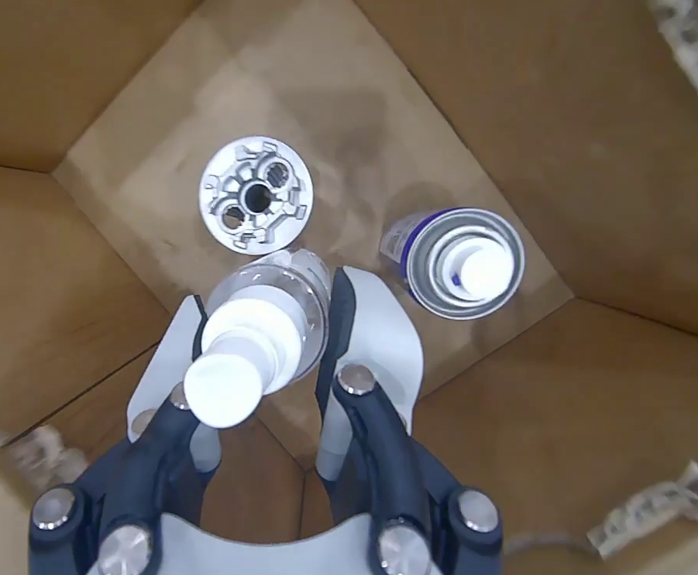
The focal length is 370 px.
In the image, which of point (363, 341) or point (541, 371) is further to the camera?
point (541, 371)

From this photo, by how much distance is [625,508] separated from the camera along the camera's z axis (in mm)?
129

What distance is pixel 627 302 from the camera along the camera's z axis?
19.9 cm

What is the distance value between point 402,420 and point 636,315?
0.173 m

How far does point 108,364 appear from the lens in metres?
0.173

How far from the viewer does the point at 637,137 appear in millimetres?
118

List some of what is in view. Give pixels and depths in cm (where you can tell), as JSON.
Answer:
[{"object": "clear bottle", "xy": [264, 324]}, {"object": "spray can", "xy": [465, 261], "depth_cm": 13.8}]

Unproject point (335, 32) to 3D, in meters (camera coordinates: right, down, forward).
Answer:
(-0.008, -0.154, 0.220)

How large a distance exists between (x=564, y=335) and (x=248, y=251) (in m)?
0.183

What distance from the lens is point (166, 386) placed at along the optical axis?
3.45 inches

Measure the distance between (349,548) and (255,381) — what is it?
3.2cm

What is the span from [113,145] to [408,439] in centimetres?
25.6

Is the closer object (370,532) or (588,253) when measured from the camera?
(370,532)

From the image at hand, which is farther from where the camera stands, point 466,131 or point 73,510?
point 466,131

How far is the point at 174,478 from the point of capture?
0.072 meters

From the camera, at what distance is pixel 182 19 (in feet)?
0.685

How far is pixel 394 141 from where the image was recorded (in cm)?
23.5

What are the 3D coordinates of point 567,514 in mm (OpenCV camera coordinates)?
(76, 80, 143)
